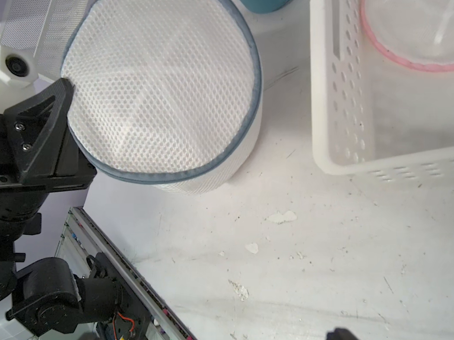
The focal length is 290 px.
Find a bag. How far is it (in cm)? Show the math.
Position in the image: (160, 75)
Endpoints: (62, 60), (262, 99)
Apparent size = sqrt((262 - 62)^2 + (99 - 60)^2) = 204 px
Physical size ≈ 16.3 cm
Distance from the camera = focal length * physical size / apparent size = 290 * 16.3 / 204 = 23.2 cm
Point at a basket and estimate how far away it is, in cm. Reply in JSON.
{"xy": [322, 61], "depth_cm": 21.4}
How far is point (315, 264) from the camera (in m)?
0.271
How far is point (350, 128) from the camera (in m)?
0.226
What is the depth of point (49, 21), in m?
0.458
